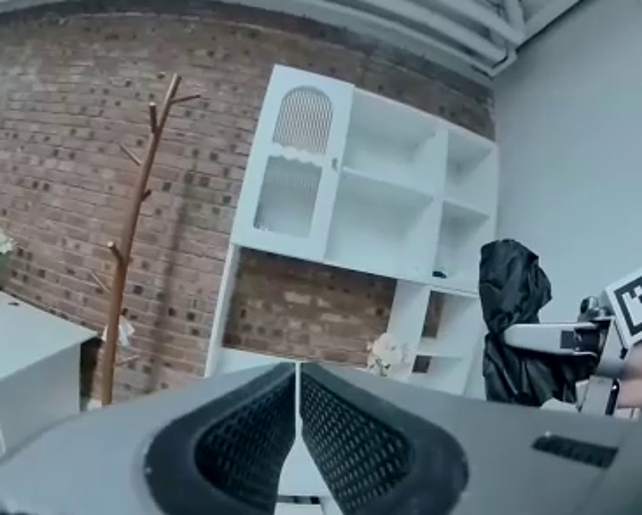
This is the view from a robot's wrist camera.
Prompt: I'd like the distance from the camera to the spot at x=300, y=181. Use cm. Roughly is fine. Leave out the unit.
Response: 82

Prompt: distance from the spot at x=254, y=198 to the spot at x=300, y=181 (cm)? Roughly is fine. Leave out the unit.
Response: 16

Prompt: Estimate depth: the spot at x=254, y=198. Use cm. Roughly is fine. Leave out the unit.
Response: 77

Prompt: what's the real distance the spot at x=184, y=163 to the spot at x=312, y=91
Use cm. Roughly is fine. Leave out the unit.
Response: 62

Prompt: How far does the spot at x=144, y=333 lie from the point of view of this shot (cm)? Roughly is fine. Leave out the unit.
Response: 98

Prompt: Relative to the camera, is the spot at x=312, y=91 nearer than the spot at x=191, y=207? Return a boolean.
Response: true

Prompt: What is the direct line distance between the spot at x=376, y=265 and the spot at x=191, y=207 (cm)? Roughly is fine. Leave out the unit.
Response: 82

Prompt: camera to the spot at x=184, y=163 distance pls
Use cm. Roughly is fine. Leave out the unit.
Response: 100

